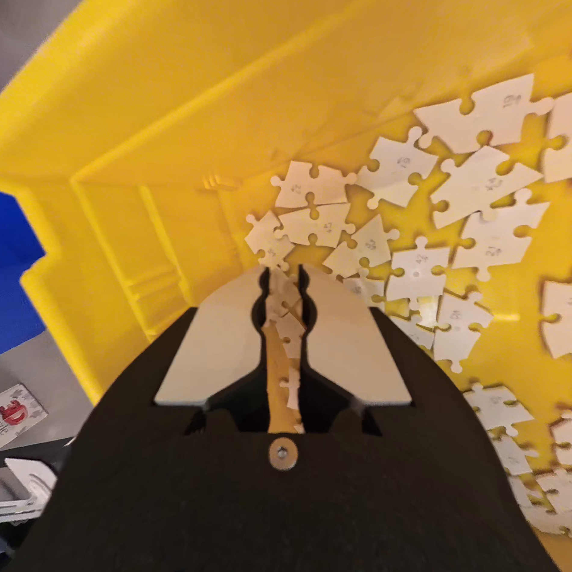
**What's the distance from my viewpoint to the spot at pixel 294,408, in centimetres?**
approximately 19.2 centimetres

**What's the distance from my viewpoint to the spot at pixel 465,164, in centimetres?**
approximately 10.8 centimetres

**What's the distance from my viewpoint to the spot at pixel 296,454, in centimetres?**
approximately 4.9 centimetres

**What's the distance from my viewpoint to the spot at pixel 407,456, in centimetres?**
approximately 4.9 centimetres

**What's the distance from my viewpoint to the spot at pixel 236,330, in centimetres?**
approximately 8.4 centimetres

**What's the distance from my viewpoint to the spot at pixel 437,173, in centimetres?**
approximately 11.3 centimetres

